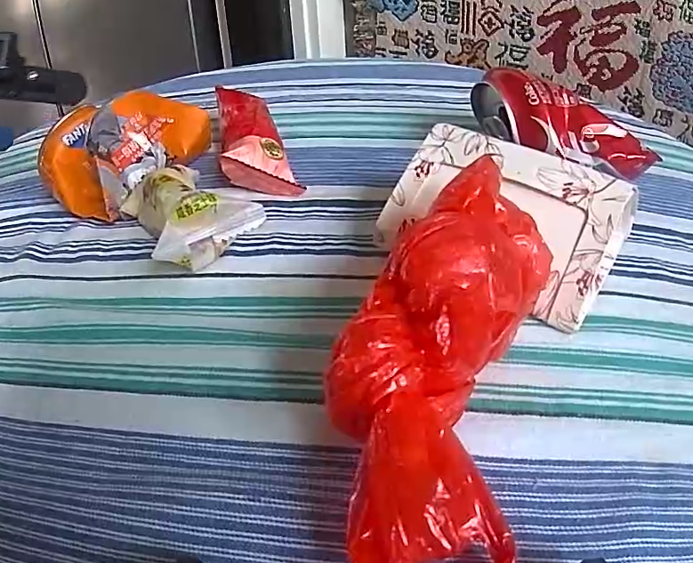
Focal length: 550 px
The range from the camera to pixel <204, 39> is 73 centimetres.
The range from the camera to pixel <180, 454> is 14 centimetres.
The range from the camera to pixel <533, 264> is 14 centimetres.
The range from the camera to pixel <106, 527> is 12 centimetres.
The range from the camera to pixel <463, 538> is 10 centimetres.
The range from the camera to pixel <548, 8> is 54 centimetres.
